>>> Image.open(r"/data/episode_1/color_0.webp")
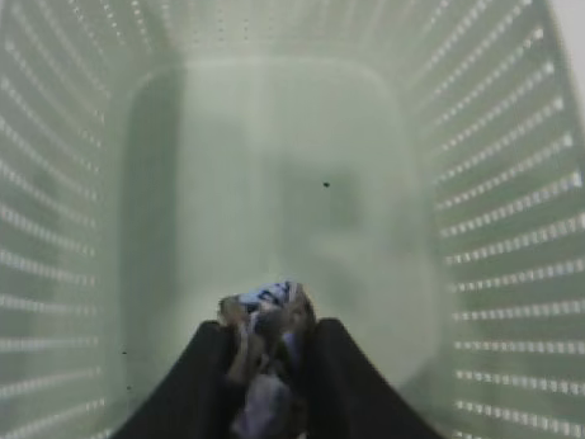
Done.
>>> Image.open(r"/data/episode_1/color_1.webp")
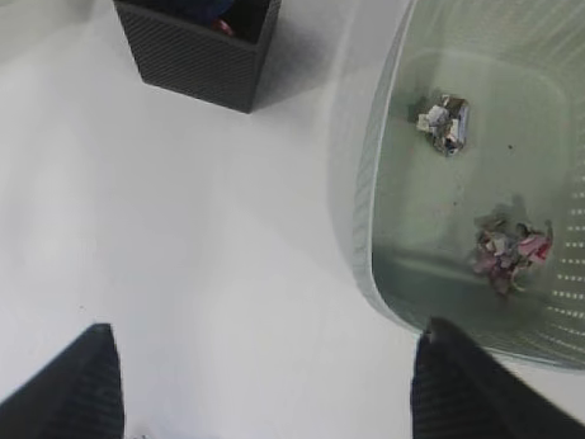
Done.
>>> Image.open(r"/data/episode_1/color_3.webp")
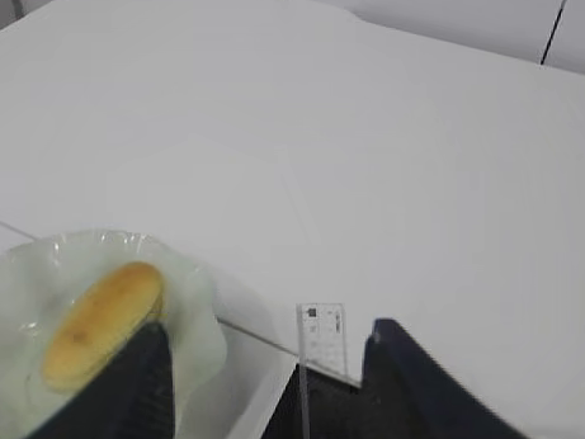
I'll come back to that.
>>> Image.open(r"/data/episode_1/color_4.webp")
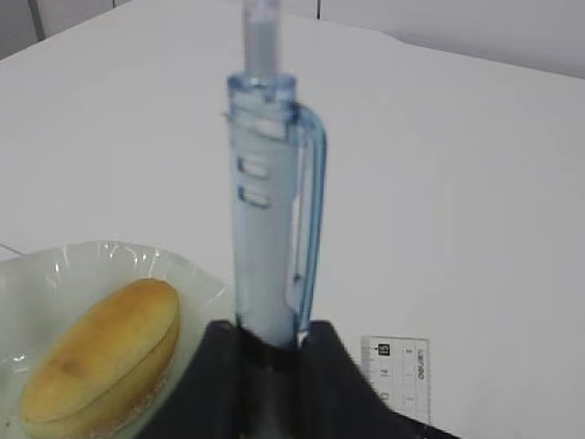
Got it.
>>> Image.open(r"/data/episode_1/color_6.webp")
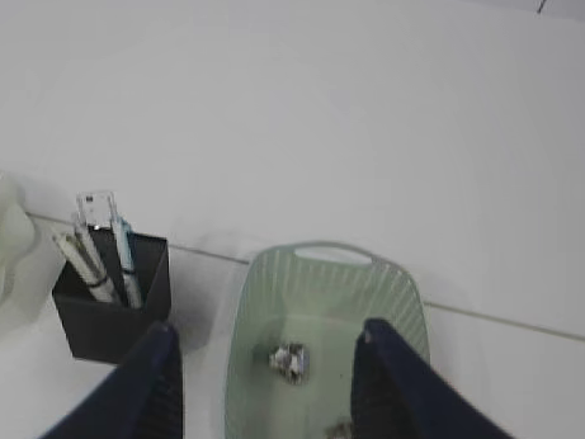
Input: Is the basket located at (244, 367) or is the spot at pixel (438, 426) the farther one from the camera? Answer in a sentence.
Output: Between the basket located at (244, 367) and the spot at pixel (438, 426), the greater distance from the camera belongs to the basket located at (244, 367).
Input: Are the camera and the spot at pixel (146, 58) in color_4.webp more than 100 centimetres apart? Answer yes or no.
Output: No
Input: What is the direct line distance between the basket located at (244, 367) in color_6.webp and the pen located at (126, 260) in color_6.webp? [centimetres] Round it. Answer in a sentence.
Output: The estimated distance from the pen located at (126, 260) in color_6.webp to the basket located at (244, 367) in color_6.webp is 14 centimetres.
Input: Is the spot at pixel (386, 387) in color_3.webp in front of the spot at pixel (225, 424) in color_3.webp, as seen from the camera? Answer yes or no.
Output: Yes
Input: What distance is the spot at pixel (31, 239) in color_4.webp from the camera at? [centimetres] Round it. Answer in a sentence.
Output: Measured from the camera, the spot at pixel (31, 239) in color_4.webp is 53 centimetres away.
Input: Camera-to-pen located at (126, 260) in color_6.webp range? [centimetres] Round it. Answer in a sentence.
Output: Along the camera's viewing axis, the pen located at (126, 260) in color_6.webp is 49 centimetres out.
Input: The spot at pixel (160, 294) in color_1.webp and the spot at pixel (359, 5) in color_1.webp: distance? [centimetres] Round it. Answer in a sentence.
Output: As the crow flies, the spot at pixel (160, 294) in color_1.webp to the spot at pixel (359, 5) in color_1.webp is 23 centimetres.
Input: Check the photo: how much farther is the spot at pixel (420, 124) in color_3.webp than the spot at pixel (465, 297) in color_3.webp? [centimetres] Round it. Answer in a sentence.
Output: Measured from the camera, the spot at pixel (420, 124) in color_3.webp sits behind the spot at pixel (465, 297) in color_3.webp by 18 centimetres.
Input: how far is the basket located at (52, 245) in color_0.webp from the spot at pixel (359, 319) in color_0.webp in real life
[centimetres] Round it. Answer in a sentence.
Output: The actual distance between the spot at pixel (359, 319) in color_0.webp and the basket located at (52, 245) in color_0.webp is close to 12 centimetres.
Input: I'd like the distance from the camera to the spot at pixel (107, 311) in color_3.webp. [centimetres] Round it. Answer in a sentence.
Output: The distance from the camera to the spot at pixel (107, 311) in color_3.webp comes out to 46 centimetres.
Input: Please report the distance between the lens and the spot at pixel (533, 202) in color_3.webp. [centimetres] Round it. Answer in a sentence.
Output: Looking through the camera, the spot at pixel (533, 202) in color_3.webp is about 65 centimetres away.
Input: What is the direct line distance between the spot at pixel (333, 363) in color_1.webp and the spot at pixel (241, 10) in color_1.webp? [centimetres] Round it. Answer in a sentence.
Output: The 3D distance between the spot at pixel (333, 363) in color_1.webp and the spot at pixel (241, 10) in color_1.webp comes to 22 centimetres.
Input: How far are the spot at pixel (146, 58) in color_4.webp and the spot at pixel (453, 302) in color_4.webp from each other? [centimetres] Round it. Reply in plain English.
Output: Straight-line distance, the spot at pixel (146, 58) in color_4.webp to the spot at pixel (453, 302) in color_4.webp: 55 centimetres.
